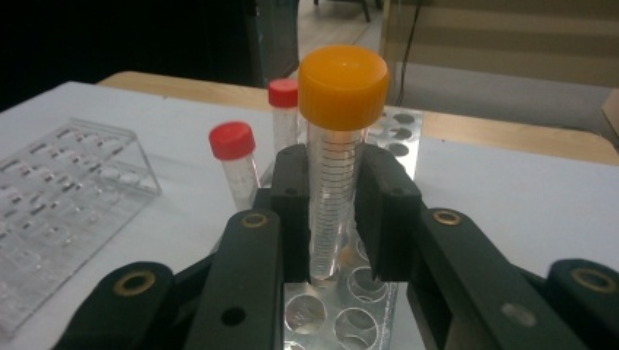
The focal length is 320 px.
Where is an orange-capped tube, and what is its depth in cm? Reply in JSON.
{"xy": [342, 70], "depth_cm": 6.3}
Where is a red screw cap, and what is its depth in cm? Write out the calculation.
Pixel: (231, 136)
Opposite edges: (212, 146), (251, 135)
Apparent size = √((251 - 212)² + (146 - 135)²) = 41 px
Real size ≈ 1.9 cm
Depth = focal length × real size / apparent size = 320 × 1.9 / 41 = 14.8 cm
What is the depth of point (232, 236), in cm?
6.9
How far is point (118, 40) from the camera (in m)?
1.147
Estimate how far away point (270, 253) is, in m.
0.064
